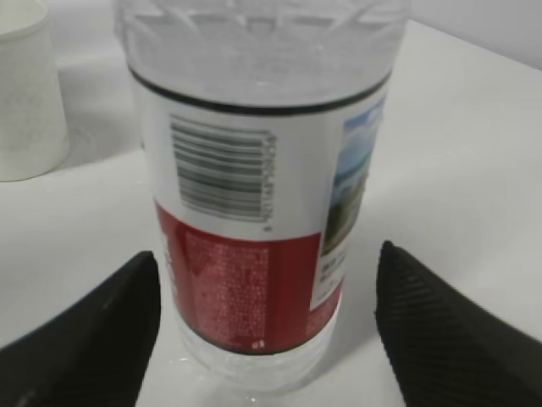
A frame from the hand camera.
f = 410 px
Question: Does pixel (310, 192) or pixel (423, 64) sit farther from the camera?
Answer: pixel (423, 64)

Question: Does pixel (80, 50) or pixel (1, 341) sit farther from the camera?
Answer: pixel (80, 50)

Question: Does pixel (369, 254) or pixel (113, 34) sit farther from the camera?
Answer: pixel (113, 34)

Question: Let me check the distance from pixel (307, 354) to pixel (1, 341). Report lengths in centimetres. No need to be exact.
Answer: 12cm

